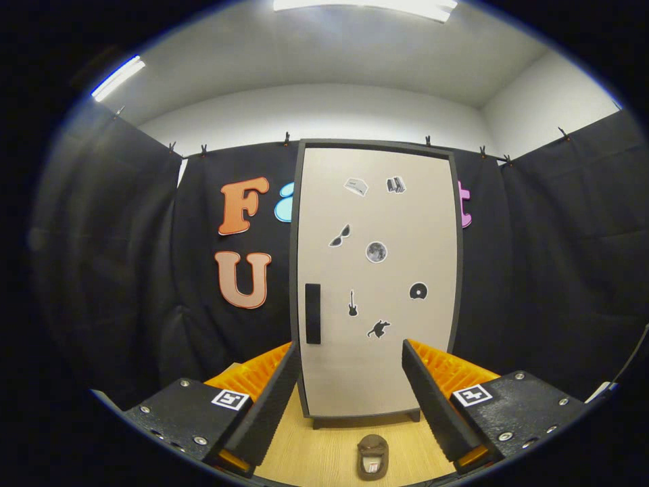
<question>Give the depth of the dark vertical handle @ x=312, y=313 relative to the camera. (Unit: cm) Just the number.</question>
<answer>41.2</answer>
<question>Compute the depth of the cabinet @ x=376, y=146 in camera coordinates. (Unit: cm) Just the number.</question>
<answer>46.7</answer>
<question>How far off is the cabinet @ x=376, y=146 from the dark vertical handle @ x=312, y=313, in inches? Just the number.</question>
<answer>17.6</answer>
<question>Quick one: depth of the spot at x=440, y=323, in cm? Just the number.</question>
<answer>42.1</answer>
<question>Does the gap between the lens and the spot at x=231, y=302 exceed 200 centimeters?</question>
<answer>no</answer>
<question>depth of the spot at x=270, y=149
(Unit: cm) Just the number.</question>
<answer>113.0</answer>
